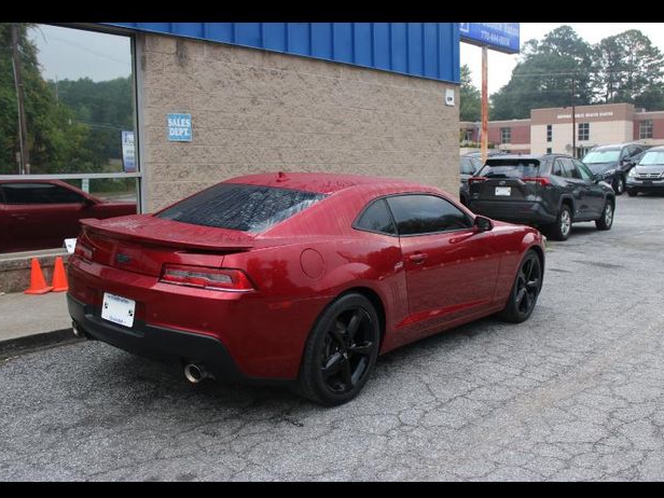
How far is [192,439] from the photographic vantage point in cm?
355

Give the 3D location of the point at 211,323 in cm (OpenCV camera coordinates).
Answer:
(-64, 40, 341)

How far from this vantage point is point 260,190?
456 centimetres

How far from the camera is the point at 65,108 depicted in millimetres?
7429

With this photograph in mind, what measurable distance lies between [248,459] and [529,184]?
946 cm

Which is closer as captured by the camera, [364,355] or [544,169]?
[364,355]

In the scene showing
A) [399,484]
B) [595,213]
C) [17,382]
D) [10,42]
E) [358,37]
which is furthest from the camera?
[595,213]

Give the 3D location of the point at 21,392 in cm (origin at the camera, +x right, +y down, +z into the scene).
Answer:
(-206, 95, 424)

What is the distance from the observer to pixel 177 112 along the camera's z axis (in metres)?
8.10

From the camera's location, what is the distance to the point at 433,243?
4841 millimetres

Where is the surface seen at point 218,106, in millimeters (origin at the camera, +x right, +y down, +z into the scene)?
(-1514, -1901, 8531)

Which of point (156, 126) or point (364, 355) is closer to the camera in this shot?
point (364, 355)

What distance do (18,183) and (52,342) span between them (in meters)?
2.50

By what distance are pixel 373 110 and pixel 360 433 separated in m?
8.03

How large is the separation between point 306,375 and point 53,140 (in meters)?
5.03

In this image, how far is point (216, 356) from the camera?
11.3ft

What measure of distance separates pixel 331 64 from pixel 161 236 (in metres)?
6.96

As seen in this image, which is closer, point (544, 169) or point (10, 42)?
point (10, 42)

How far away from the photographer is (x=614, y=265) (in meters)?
9.41

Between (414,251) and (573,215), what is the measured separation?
886cm

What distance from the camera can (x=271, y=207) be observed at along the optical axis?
4190 mm

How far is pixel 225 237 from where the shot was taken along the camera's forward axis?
12.1 feet

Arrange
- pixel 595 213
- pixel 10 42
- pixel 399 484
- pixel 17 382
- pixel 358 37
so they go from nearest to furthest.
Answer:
pixel 399 484
pixel 17 382
pixel 10 42
pixel 358 37
pixel 595 213
